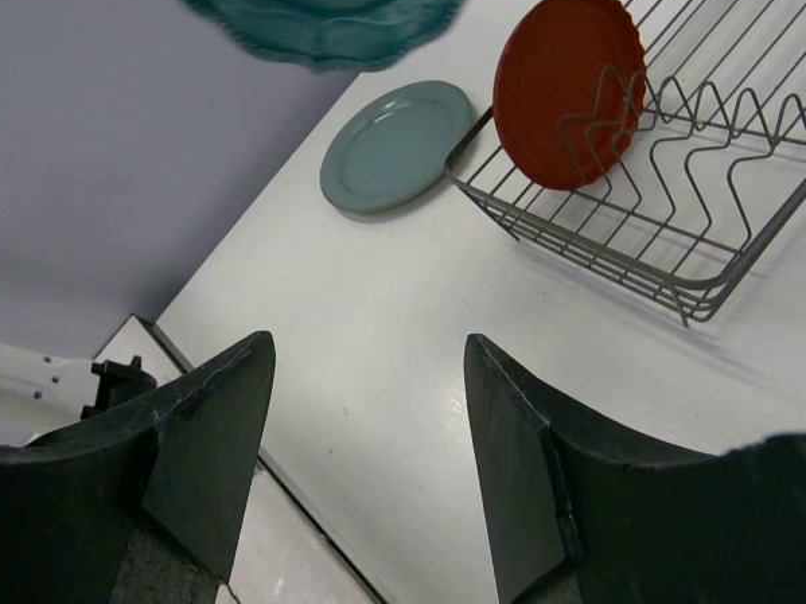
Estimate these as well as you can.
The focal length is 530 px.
**Question:** To push the dish rack located at (708,180) aside, should the gripper travel along the left or right part of the frame?
A) right B) left
**Answer:** A

**Question:** Which way should the camera pan to push the dish rack located at (708,180) further from the centre of the view, left or right?
A) right B) left
**Answer:** B

